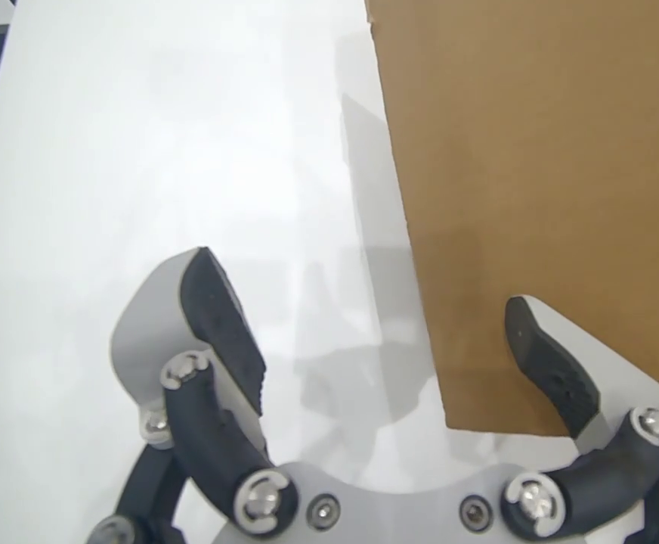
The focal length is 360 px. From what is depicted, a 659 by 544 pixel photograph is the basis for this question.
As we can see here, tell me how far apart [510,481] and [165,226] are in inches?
7.98

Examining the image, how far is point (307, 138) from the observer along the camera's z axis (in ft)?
0.73

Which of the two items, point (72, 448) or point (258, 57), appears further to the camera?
point (258, 57)

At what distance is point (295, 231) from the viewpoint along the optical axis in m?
0.21

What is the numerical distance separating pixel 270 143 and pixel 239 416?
17.5cm

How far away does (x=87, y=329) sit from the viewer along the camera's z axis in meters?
0.20

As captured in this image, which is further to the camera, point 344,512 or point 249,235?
point 249,235

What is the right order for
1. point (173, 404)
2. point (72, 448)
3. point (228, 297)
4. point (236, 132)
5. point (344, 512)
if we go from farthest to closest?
1. point (236, 132)
2. point (72, 448)
3. point (228, 297)
4. point (173, 404)
5. point (344, 512)

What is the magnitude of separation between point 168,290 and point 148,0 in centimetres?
24.2

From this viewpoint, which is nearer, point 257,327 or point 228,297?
point 228,297

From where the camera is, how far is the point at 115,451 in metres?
0.19

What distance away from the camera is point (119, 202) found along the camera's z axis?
0.21 meters

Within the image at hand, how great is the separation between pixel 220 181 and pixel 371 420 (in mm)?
157

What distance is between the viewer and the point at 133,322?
0.09m

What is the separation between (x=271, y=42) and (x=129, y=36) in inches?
3.33

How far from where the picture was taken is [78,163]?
0.709 ft

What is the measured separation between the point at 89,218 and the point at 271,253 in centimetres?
9.6

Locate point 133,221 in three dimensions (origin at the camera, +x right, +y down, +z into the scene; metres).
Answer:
(-0.104, -0.027, 0.211)

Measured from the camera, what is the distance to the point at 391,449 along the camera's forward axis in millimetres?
191

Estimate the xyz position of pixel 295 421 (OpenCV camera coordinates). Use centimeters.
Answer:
(-1.7, 7.6, 19.3)

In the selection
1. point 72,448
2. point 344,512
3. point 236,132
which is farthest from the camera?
point 236,132

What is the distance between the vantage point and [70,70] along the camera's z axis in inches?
8.92

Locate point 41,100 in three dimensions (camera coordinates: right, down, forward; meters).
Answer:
(-0.163, -0.097, 0.223)
